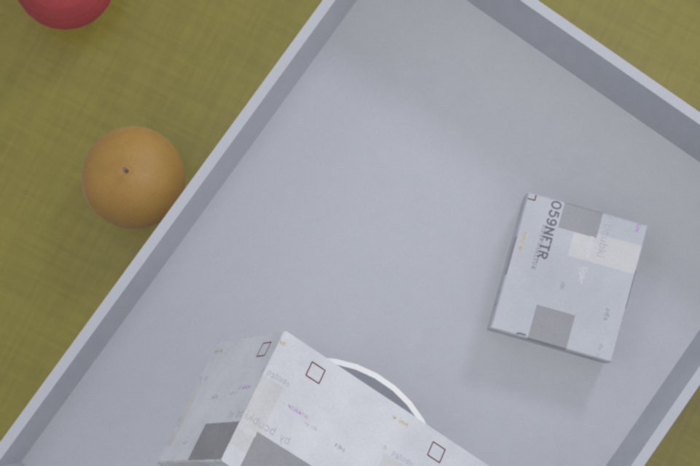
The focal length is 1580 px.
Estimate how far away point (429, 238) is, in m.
0.963
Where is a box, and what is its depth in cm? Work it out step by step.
Pixel: (567, 277)
Edges: (548, 347), (587, 208)
Span in pixels = sqrt((587 - 548)^2 + (347 - 208)^2) = 144 px
Physical span: about 8.6 cm
Depth = focal length * physical span / span in pixels = 1580 * 8.6 / 144 = 94.4 cm
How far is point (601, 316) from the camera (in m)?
0.930
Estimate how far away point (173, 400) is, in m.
0.953
